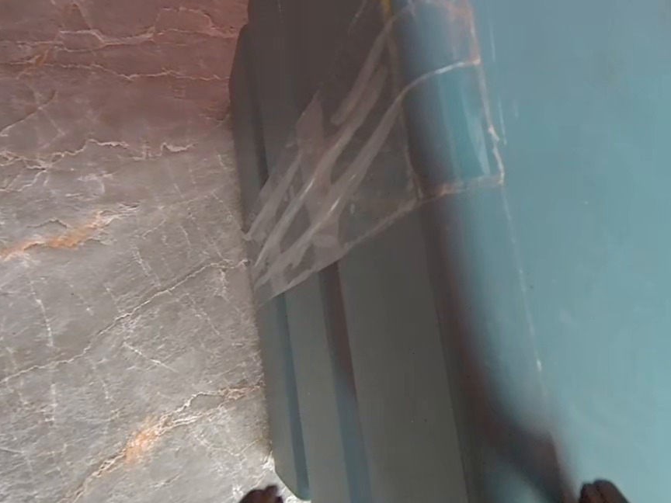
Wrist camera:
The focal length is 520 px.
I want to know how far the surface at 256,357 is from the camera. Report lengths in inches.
11.9

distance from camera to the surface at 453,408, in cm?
8.4

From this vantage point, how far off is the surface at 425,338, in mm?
92

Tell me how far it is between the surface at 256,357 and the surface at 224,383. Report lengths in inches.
0.8

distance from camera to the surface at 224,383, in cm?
29.6

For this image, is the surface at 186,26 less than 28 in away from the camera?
yes

